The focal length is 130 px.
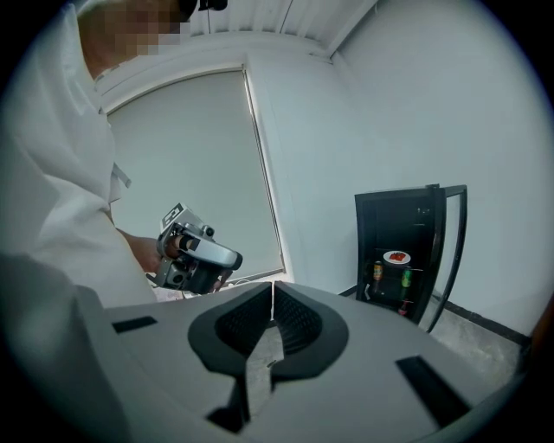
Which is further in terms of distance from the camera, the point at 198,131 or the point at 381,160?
the point at 381,160

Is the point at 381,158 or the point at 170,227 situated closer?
the point at 170,227

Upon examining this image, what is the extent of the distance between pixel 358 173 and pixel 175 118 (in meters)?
1.723

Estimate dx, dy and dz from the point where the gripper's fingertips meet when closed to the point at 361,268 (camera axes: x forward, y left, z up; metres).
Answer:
(0.531, -0.478, -0.217)

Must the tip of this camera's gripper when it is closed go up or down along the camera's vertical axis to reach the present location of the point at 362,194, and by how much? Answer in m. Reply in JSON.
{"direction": "up", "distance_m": 0.181}

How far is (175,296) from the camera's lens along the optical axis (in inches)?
31.59

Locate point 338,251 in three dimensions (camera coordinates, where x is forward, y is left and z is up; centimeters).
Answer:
(108.6, -54.7, -27.4)

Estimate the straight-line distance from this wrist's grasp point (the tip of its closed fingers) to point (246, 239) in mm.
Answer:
999

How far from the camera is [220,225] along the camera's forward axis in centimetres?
100.5

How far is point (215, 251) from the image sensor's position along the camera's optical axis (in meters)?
0.168

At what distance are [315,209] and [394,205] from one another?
0.536 m

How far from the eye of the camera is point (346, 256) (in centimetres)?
111.9

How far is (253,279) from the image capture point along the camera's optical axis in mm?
1113

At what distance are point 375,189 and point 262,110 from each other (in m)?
1.235

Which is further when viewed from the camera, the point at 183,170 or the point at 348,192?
the point at 348,192

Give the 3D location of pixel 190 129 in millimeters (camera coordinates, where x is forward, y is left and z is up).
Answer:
(850, 727, 768)

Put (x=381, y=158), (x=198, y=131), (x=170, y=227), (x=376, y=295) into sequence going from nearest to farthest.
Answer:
(x=170, y=227), (x=376, y=295), (x=198, y=131), (x=381, y=158)

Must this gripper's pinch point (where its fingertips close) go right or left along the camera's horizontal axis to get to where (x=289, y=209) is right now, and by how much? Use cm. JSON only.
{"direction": "right", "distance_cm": 9.4}

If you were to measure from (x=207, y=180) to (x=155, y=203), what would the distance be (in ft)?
1.632

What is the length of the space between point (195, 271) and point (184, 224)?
0.082 meters

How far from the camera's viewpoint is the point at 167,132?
797 mm

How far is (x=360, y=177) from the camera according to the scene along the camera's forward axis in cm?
106.6

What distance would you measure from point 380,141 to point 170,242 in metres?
1.615

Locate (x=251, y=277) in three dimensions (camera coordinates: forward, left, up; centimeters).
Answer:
(111.5, 23.3, -51.2)

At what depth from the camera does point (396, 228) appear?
588 mm

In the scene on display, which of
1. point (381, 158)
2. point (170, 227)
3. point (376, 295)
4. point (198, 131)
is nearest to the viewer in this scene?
point (170, 227)

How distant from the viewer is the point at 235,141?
3.138 feet
